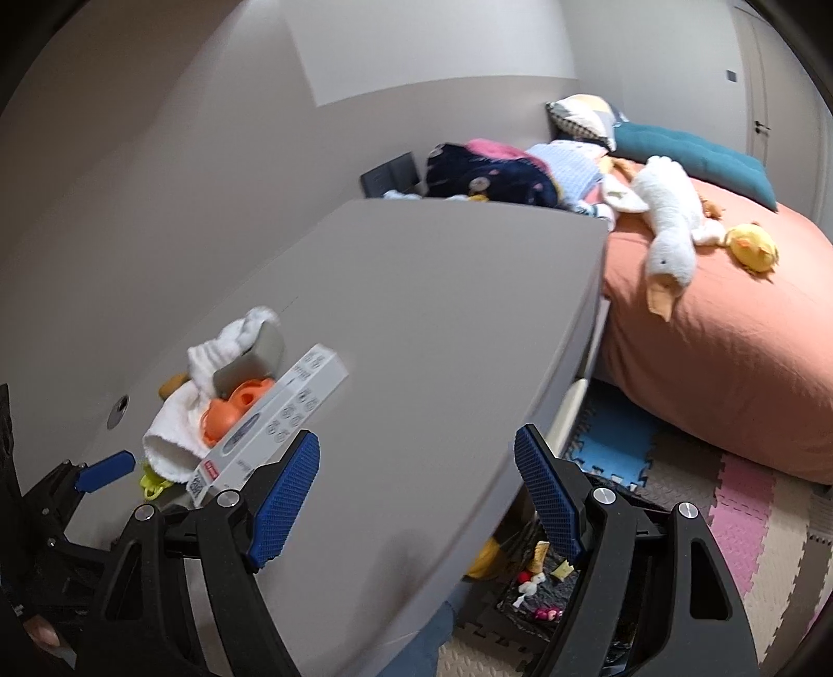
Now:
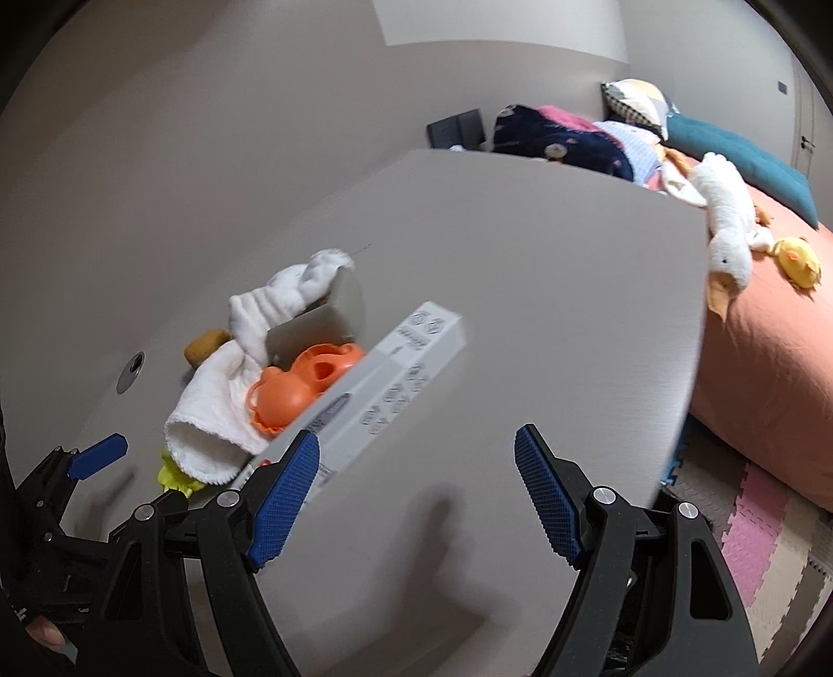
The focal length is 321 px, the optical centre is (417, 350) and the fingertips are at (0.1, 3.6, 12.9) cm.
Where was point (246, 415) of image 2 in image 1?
[199, 433]
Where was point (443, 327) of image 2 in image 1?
[323, 362]
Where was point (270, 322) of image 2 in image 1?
[215, 366]
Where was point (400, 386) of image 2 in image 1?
[292, 406]
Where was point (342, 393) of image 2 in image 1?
[255, 413]
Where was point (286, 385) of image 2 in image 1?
[224, 410]
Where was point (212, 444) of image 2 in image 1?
[174, 452]
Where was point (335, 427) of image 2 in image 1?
[249, 436]
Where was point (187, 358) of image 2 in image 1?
[161, 395]
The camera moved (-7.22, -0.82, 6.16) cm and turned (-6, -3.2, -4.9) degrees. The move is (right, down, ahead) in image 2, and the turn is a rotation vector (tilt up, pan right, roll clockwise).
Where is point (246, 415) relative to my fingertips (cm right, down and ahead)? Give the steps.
Same point in image 1: (199, 433)
Lens distortion: too large to triangulate
Depth ≈ 17.1 cm
Right of the camera ≈ -10.3 cm
Down from the camera ≈ 3.9 cm
From the fingertips = (right, down, depth) − fingertips = (-10.3, 3.9, 17.1) − (0.1, 3.6, 12.9) = (-10.4, 0.3, 4.2) cm
Would the fingertips close on that exact spot? no
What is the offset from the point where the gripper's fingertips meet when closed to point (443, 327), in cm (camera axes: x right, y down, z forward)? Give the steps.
Same point in image 1: (323, 362)
Lens distortion: small
Without the rotation = (323, 362) rotated by (6, 3.2, 4.9) degrees = (343, 321)
Disparity in x = 343 − 443 = -100 px
Pixels from centre = 343 − 417 = -74 px
Depth = (focal length × move right − pixels from centre × move ahead) ÷ disparity = (321 × (-7.22) − (-74) × 6.16) ÷ (-100) = (-2317.62 − (-455.84)) ÷ (-100) = -1861.78 ÷ (-100) = 18.6 cm
Right of the camera = (x − centre x) × depth ÷ focal length = (443 − 417) × 18.6 ÷ 321 = 1.5 cm
Down from the camera = (y − centre y) × depth ÷ focal length = (327 − 350) × 18.6 ÷ 321 = -1.3 cm
From the fingertips = (right, down, depth) − fingertips = (1.5, -1.3, 18.6) − (0.1, 3.6, 12.9) = (1.4, -4.9, 5.7) cm
Would the fingertips close on that exact spot? no
